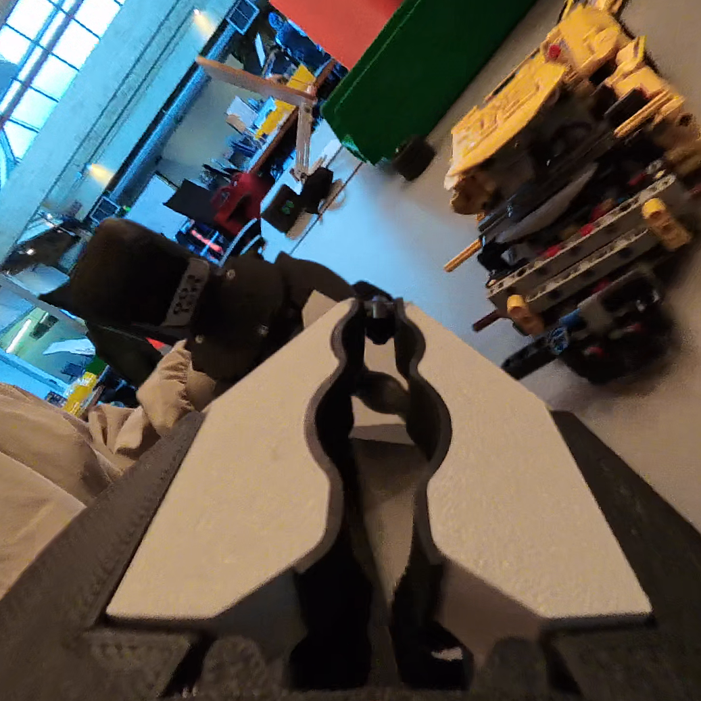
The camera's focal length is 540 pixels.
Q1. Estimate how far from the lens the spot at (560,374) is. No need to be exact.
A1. From the viewpoint of this photo, the spot at (560,374) is 9 inches away.

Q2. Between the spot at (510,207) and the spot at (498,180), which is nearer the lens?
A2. Out of the spot at (498,180) and the spot at (510,207), closest to the camera is the spot at (510,207).

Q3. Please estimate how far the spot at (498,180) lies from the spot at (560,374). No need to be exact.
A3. The spot at (498,180) and the spot at (560,374) sit about 5 inches from each other.

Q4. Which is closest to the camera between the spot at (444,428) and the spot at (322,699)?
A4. Looking at the spot at (444,428) and the spot at (322,699), the camera sits closer to the spot at (322,699).

